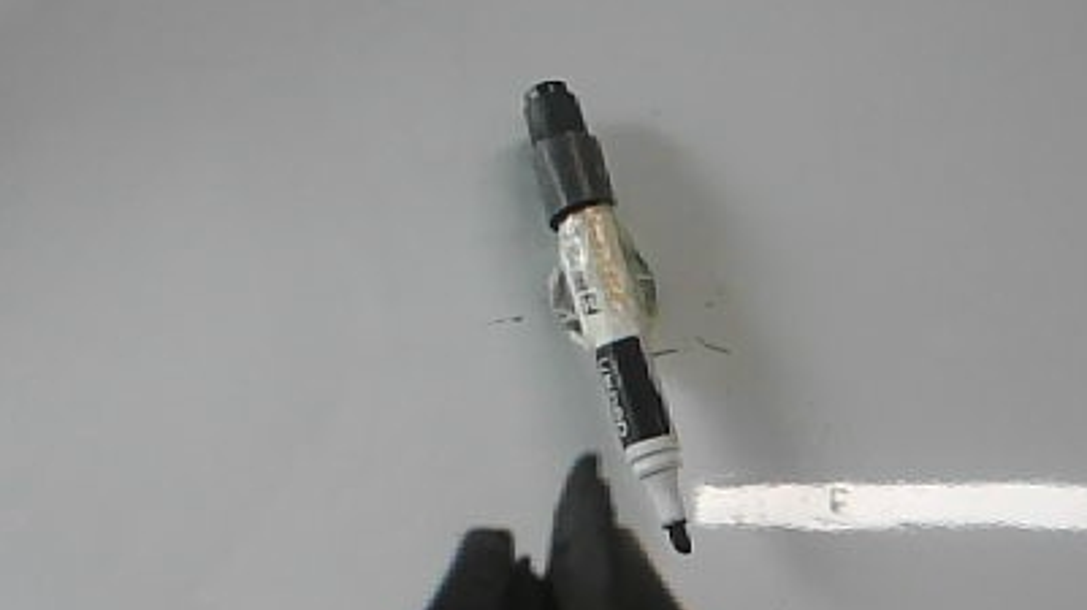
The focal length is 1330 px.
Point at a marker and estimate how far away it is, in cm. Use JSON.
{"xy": [597, 258], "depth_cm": 36.1}
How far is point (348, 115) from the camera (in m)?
0.40
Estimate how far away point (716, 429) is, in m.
0.38
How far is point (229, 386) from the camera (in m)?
0.38
